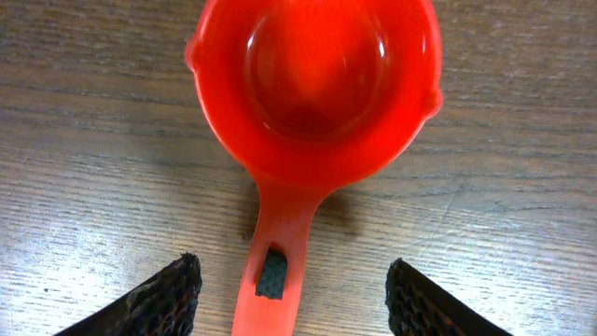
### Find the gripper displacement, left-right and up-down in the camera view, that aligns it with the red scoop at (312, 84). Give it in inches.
0.2 inches to the right, 2.1 inches up

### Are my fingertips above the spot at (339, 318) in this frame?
yes

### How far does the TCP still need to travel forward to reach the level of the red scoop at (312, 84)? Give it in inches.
1.2 inches

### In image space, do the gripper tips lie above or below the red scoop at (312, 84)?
below

